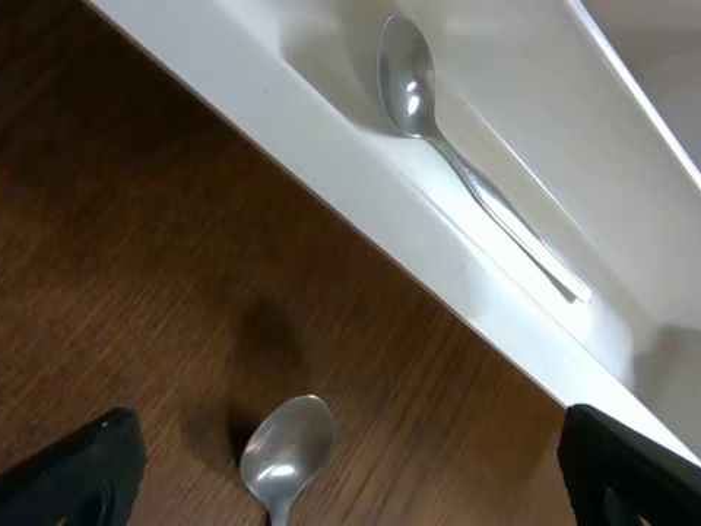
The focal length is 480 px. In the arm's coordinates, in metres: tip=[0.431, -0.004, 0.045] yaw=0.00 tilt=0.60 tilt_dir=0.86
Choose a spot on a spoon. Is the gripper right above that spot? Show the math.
Spoon: at (289, 444)
Where the gripper would land: (277, 369)
Gap right in the image: about 0.003 m
Gap up in the image: about -0.022 m
Image right, in the arm's axes = (cos(yaw), sin(yaw)) = (cos(0.00), sin(0.00)) = (1.000, 0.000)
Image up, in the arm's axes = (-sin(yaw), cos(yaw)) = (0.000, 1.000)
Move = gap right * image right + gap up * image up = 0.003 * (1.000, 0.000) + (-0.022) * (0.000, 1.000) = (0.003, -0.022) m
New position = tip + move = (0.431, -0.004) + (0.003, -0.022) = (0.434, -0.026) m
Length of the move = sqrt(0.003^2 + (-0.022)^2) = 0.022 m
Lined up (within 0.02 m)? 0.022 >= 0.02, so no
